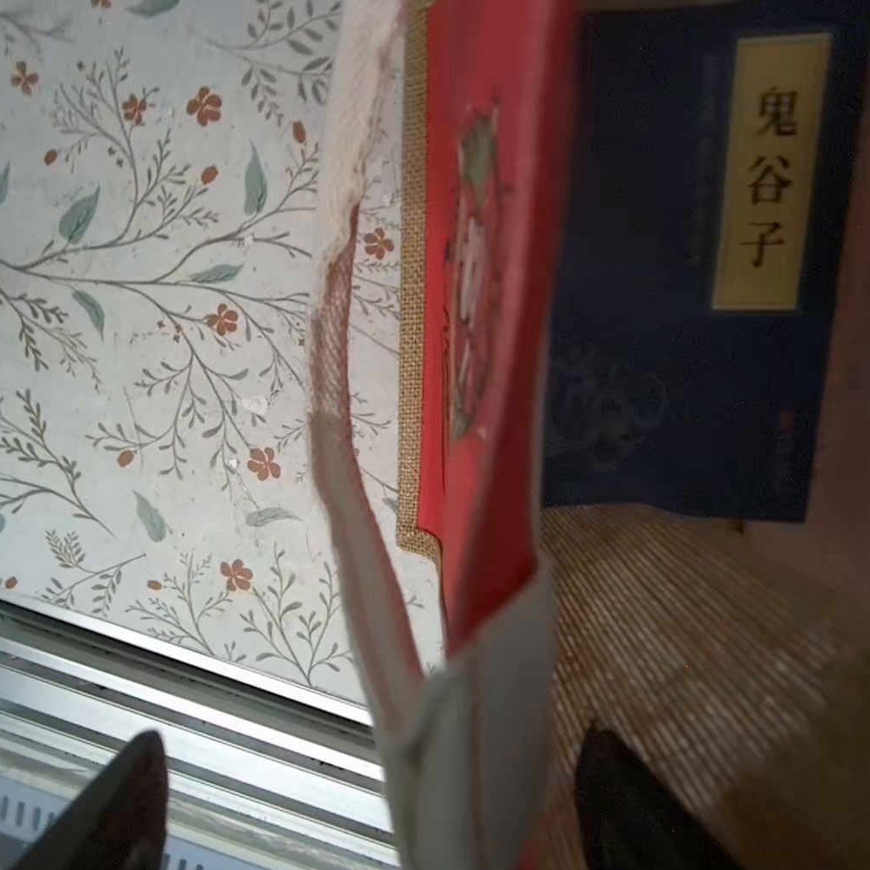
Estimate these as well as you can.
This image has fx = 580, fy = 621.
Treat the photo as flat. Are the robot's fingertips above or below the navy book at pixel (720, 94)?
below
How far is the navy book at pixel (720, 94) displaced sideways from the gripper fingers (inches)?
right by 4.1 inches
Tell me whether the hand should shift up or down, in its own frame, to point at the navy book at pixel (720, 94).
up
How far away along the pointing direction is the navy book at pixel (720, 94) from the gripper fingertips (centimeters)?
14.5 centimeters
